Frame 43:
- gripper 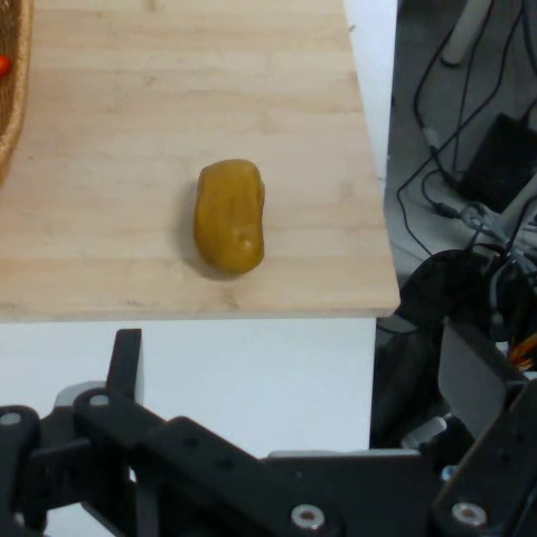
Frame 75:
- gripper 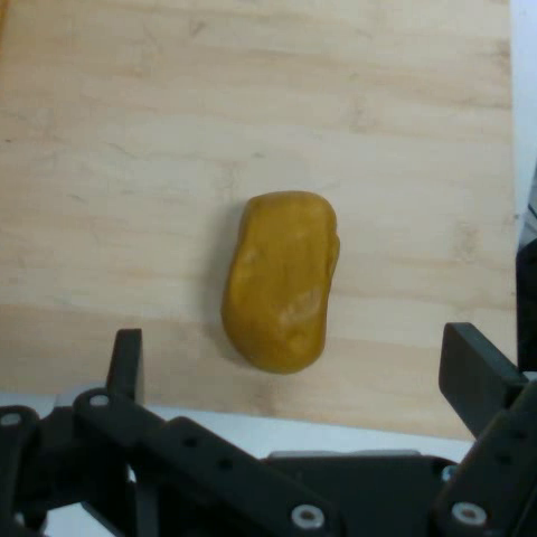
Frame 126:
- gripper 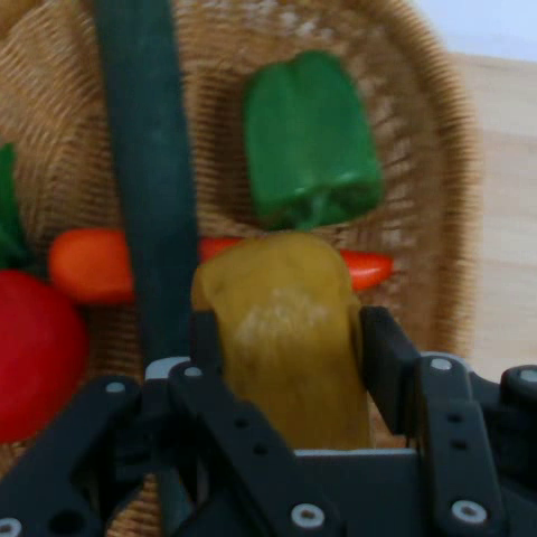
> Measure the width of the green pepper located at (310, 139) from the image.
about 5.7 cm
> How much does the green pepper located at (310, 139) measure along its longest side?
about 8.2 cm
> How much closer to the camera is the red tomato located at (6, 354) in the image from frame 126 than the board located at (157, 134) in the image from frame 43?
28.0 cm
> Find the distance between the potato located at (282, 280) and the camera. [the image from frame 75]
about 32.8 cm
